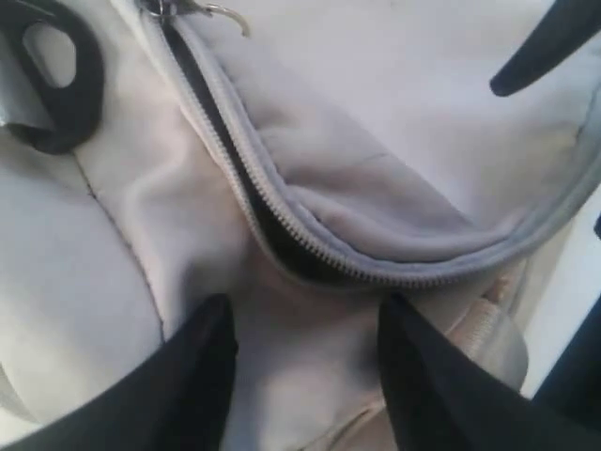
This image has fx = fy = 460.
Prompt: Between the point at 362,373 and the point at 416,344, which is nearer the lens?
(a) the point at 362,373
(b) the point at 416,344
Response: b

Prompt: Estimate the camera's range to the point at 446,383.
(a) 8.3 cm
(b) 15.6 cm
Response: a

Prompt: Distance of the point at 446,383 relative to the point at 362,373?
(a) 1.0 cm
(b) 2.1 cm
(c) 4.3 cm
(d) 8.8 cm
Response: c

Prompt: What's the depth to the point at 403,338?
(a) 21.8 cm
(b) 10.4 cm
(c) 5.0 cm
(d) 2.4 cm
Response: b

